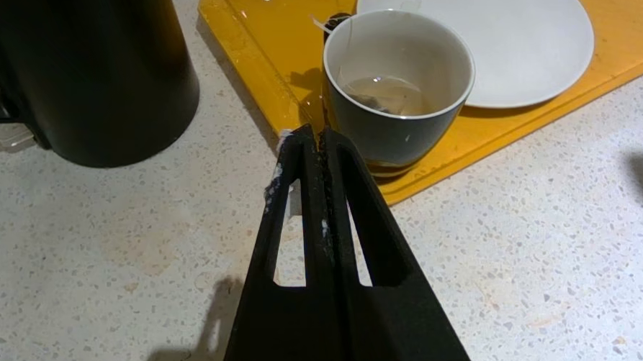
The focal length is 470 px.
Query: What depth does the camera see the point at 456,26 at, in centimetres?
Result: 43.6
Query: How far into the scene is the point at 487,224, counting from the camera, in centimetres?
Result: 35.0
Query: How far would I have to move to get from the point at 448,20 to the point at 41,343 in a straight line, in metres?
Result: 0.417
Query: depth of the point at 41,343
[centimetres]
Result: 28.3
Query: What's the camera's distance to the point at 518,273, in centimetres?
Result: 33.4
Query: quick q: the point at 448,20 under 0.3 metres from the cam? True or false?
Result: False
